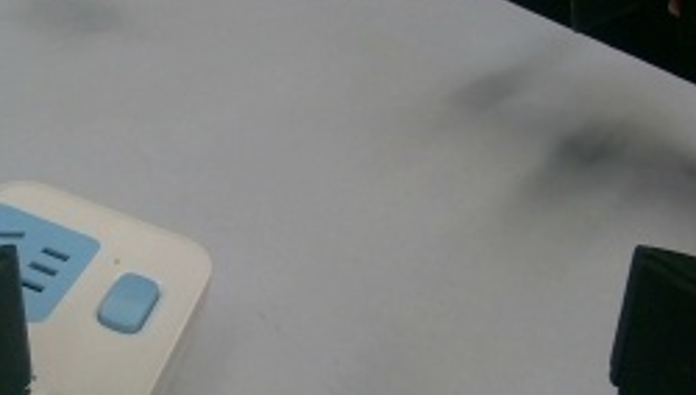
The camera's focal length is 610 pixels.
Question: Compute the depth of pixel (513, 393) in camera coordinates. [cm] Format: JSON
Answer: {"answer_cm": 21.3}

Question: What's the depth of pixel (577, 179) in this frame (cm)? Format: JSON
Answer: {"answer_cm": 35.1}

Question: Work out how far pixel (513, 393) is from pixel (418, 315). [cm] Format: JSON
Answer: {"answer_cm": 4.1}

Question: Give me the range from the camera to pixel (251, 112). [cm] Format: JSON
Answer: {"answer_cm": 29.8}

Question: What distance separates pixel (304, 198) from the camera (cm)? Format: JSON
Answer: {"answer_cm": 25.9}

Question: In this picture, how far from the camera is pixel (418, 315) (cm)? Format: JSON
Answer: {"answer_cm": 22.7}

